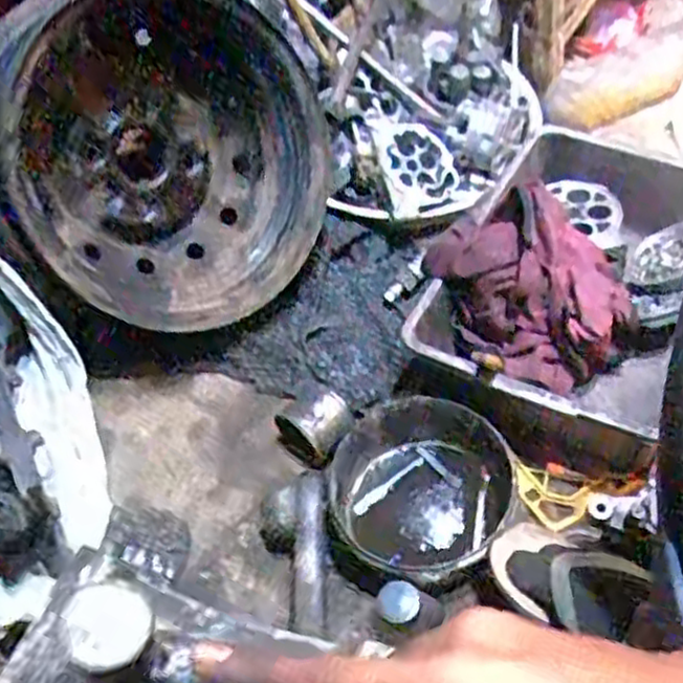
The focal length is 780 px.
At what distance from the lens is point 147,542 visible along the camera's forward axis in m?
0.859

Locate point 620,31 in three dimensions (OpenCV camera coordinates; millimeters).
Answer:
(435, -479, 1231)

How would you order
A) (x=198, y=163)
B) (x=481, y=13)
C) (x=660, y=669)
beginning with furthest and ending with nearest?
(x=481, y=13) > (x=198, y=163) > (x=660, y=669)

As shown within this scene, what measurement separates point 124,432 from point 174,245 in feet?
0.779

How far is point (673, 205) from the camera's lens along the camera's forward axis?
998 mm

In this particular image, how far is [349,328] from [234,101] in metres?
0.300

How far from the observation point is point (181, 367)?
1.003 m

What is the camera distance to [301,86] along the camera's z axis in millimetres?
981

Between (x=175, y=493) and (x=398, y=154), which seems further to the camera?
(x=398, y=154)

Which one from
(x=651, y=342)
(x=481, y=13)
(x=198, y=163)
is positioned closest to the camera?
(x=651, y=342)

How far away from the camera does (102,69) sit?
37.07 inches

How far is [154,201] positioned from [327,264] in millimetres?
221

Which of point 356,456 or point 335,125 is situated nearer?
point 356,456

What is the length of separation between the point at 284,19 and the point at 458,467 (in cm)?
61.5

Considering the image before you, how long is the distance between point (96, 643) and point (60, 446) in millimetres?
674

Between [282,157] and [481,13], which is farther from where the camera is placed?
[481,13]

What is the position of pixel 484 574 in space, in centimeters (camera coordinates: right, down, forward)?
(13.8, 22.6, 72.8)

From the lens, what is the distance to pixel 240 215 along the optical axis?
1.036 m

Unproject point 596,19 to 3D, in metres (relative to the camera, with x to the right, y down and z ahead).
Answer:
(0.393, -0.492, 1.222)

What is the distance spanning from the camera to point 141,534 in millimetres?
866

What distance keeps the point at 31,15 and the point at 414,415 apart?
0.580 m

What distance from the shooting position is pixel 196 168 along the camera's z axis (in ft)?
3.322

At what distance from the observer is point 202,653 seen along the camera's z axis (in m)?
0.270
